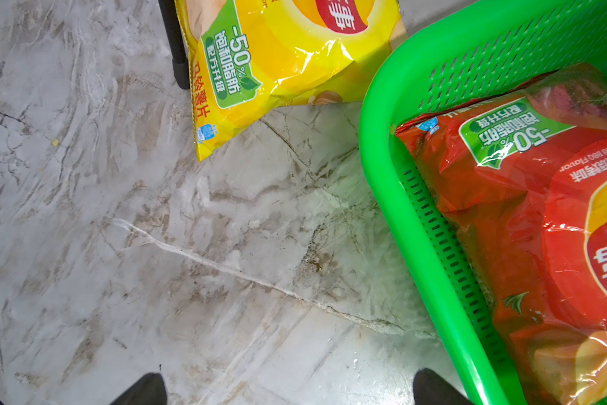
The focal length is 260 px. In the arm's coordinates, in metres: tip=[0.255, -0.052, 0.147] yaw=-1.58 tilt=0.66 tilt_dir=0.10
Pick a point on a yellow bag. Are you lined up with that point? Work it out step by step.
Yellow bag: at (283, 59)
Going straight down, the gripper lands at: (300, 329)
Gap right in the picture ≈ -0.008 m
Gap up in the picture ≈ 0.182 m
Picture right, in the arm's axes = (cos(yaw), sin(yaw)) = (cos(-1.58), sin(-1.58)) = (-0.009, -1.000)
Picture up, in the arm's axes = (-sin(yaw), cos(yaw)) = (1.000, -0.009)
Move = gap right × picture right + gap up × picture up = -0.008 × (-0.009, -1.000) + 0.182 × (1.000, -0.009) = (0.182, 0.006) m
Target = tip + move = (0.255, -0.052) + (0.182, 0.006) = (0.437, -0.046) m
Distance to move = √(0.182² + 0.006²) = 0.182 m
Lined up (within 0.02 m)? 0.182 ≥ 0.02, so no
